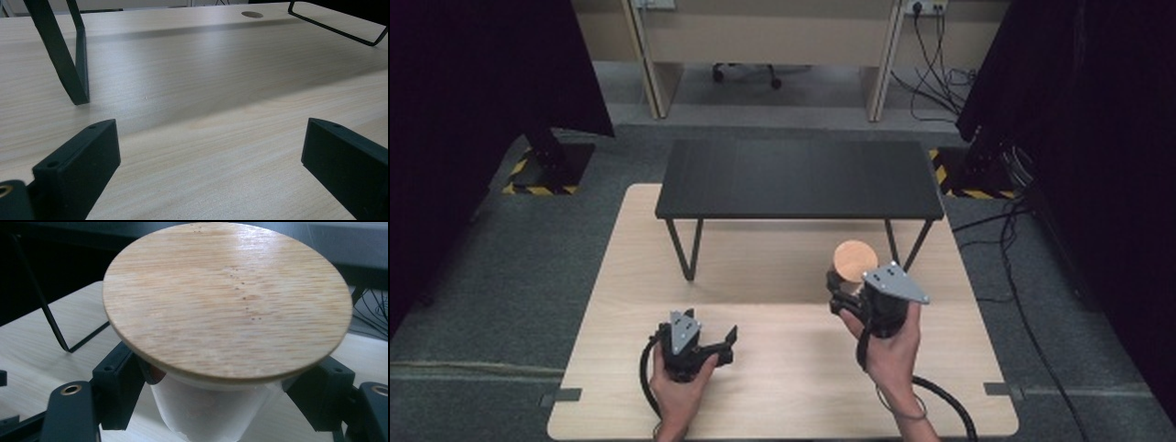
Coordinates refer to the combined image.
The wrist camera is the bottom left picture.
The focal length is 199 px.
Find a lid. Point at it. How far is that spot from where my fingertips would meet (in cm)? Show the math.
Where the fingertips would meet: at (209, 347), depth ≈ 11.2 cm
Lid: at (226, 298), depth ≈ 6.2 cm
Forward = object depth - fingertip depth = 6.2 - 11.2 = -5.0 cm
Right of the fingertips ≈ 0.1 cm
Down from the fingertips ≈ -1.9 cm
Distance = √(forward² + right² + down²) = √((-5.0)² + 0.1² + (-1.9)²) = 5.3 cm
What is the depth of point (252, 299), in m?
0.06
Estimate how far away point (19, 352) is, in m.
0.41
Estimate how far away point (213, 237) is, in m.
0.09
